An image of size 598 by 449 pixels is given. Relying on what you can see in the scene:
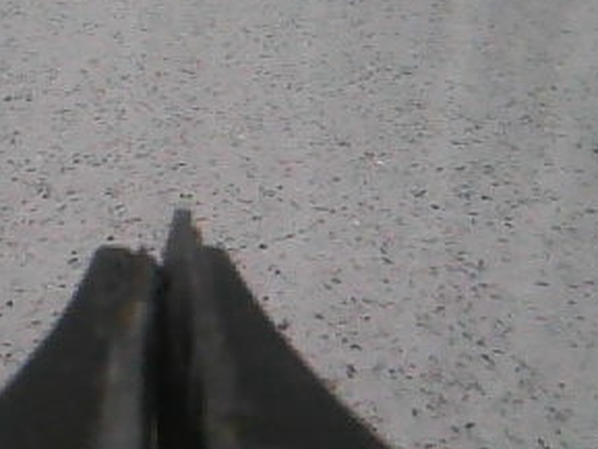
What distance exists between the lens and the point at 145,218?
28.1cm

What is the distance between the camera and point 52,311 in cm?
24.3

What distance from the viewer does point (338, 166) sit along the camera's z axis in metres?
0.318

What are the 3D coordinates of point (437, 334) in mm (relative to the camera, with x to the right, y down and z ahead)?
(32, 25, 253)

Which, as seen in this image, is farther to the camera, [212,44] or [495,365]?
[212,44]

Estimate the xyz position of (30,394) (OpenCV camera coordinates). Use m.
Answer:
(-0.022, 0.014, 0.085)

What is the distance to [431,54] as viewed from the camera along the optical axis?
0.404 meters

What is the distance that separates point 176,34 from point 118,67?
1.63 inches

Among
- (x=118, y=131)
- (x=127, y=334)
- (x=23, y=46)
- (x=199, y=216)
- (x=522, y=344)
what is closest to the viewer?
(x=127, y=334)

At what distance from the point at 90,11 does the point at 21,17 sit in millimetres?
29

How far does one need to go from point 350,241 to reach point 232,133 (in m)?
0.067

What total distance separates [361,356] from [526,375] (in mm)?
37

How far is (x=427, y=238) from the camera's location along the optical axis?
0.289 meters

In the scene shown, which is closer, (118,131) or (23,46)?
(118,131)

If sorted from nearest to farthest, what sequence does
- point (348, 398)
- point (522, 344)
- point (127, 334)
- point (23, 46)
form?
point (127, 334), point (348, 398), point (522, 344), point (23, 46)

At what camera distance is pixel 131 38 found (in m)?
0.391

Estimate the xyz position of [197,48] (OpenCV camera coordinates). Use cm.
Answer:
(-3.9, -6.8, 38.9)

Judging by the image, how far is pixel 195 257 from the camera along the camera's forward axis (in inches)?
4.48

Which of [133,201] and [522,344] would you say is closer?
[522,344]

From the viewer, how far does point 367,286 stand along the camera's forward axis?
0.266m

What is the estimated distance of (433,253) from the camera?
28.2 cm

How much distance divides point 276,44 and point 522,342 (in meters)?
0.183

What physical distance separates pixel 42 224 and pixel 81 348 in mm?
187
